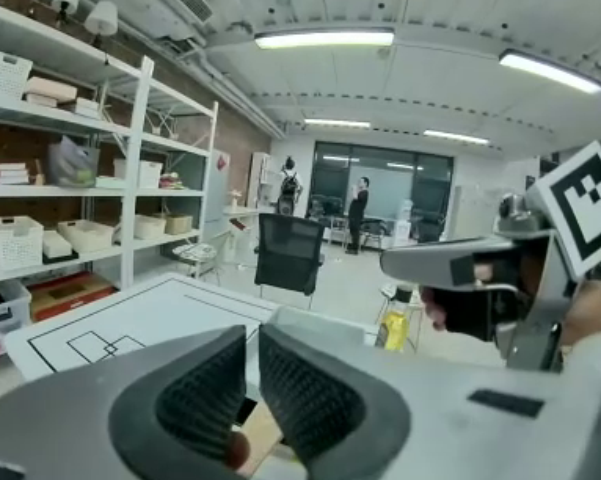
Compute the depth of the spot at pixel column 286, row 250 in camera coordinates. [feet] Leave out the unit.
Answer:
6.1
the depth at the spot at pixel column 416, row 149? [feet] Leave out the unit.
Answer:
17.7
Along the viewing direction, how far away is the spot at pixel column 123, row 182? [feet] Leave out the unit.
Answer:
4.2
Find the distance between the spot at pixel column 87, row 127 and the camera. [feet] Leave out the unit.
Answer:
3.3
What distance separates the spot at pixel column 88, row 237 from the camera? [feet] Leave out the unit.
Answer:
3.7
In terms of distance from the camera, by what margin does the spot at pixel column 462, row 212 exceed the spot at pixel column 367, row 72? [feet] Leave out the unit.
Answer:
7.4
